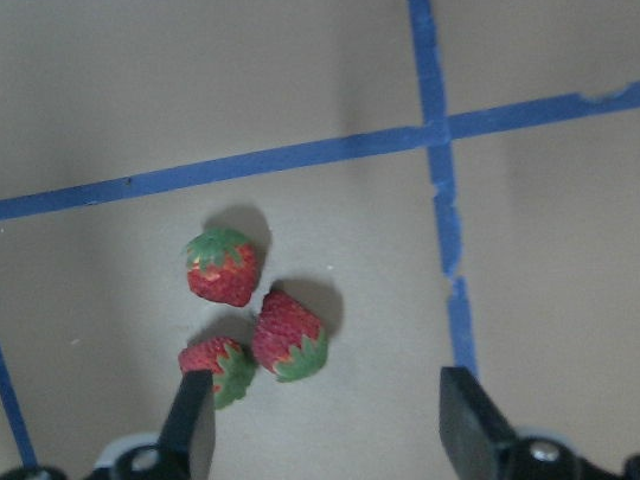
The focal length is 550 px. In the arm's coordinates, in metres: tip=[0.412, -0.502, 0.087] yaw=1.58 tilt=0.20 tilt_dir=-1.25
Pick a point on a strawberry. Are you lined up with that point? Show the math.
Strawberry: pixel (288, 346)
Going straight down, the gripper lands at: (349, 293)
Error right in the image ≈ -0.023 m
Error up in the image ≈ -0.015 m
Image right, in the arm's axes = (cos(yaw), sin(yaw)) = (cos(1.58), sin(1.58)) = (-0.009, 1.000)
Image up, in the arm's axes = (-sin(yaw), cos(yaw)) = (-1.000, -0.009)
Move = error right × image right + error up × image up = -0.023 × (-0.009, 1.000) + (-0.015) × (-1.000, -0.009) = (0.015, -0.023) m
Target = tip + move = (0.412, -0.502) + (0.015, -0.023) = (0.427, -0.525) m
Distance to move = √(0.015² + (-0.023)²) = 0.027 m
Lined up (within 0.02 m)? 0.027 ≥ 0.02, so no
